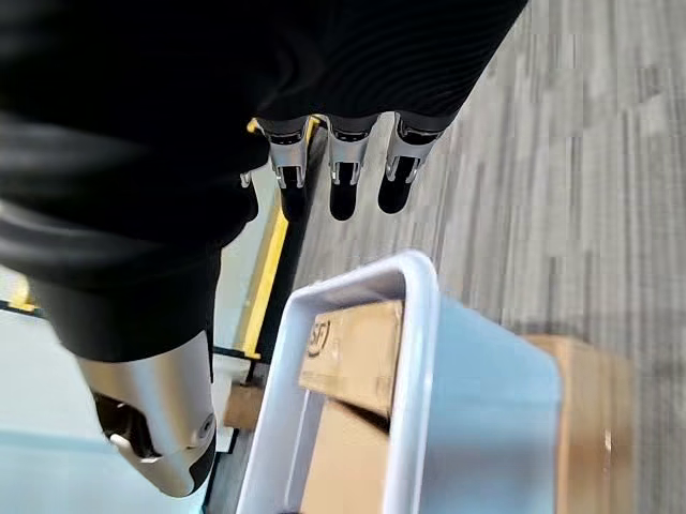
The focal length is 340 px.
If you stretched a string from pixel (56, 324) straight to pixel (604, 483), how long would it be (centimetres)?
~56 centimetres
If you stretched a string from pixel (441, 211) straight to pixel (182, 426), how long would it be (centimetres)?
~100 centimetres
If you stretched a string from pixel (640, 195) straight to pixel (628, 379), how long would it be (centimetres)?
~30 centimetres
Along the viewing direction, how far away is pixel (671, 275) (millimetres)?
~483 millimetres
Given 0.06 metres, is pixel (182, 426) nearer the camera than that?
nope
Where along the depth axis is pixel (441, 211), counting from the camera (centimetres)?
~98 centimetres
